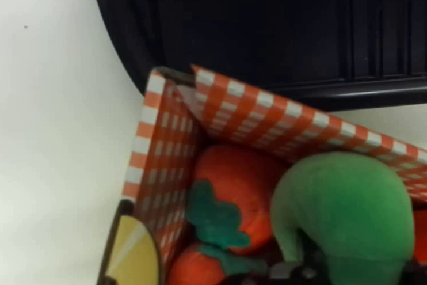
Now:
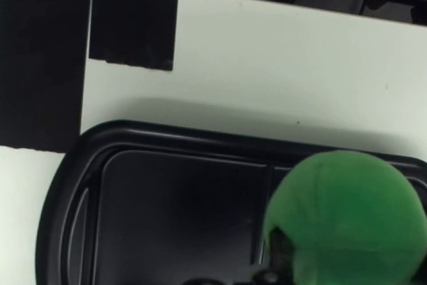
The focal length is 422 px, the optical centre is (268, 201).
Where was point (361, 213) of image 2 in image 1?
moved
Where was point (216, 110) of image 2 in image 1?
out of view
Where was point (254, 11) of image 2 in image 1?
out of view
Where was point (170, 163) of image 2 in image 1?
out of view
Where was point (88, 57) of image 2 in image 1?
out of view
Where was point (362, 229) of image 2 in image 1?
moved
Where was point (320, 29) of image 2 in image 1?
out of view
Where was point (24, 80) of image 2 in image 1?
out of view
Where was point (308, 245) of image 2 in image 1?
moved
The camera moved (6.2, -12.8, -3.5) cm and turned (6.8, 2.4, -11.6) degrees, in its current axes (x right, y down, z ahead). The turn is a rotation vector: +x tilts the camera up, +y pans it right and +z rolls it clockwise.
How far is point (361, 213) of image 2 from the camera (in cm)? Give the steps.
Match in image 1: it moved, so can't triangulate
Depth by eye ≈ 14.9 cm
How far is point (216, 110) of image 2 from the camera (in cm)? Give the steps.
Match in image 1: out of view, so can't triangulate
Depth by eye ≈ 27.1 cm
